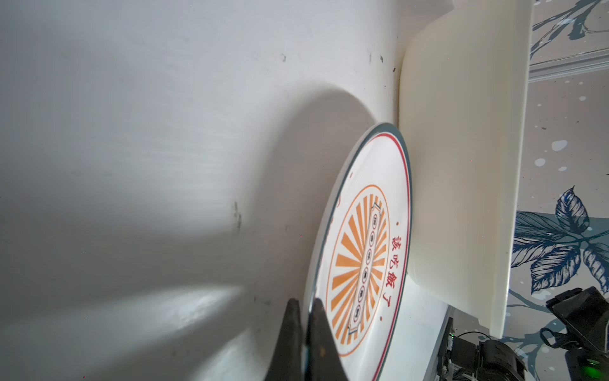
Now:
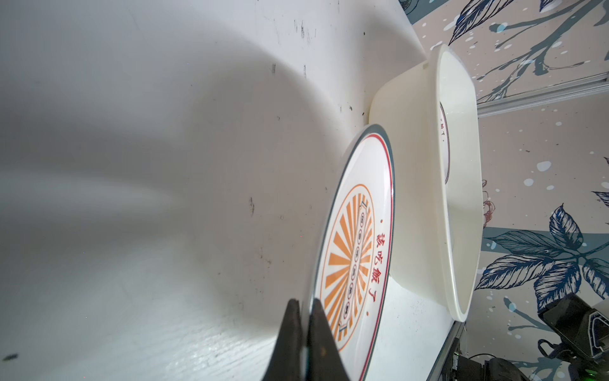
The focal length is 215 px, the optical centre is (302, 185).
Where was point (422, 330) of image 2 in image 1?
[427, 322]
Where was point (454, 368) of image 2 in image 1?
[449, 348]
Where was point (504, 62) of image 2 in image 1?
[541, 20]
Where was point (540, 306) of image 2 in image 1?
[537, 288]
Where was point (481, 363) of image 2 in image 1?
[475, 343]
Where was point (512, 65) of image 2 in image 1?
[548, 25]
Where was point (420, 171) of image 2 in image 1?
[480, 155]
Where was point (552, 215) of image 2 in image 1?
[560, 198]
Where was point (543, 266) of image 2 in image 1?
[543, 248]
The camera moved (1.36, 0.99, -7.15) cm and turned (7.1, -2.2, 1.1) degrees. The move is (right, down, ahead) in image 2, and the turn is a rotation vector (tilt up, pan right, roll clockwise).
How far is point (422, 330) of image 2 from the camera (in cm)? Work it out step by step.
Match in image 1: (427, 322)
Lens distortion: small, but non-square pixels can throw off triangulation
Depth: about 44.0 cm
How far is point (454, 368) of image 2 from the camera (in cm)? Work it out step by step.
Match in image 1: (449, 348)
Lens distortion: small, but non-square pixels can throw off triangulation
Depth: about 57.4 cm
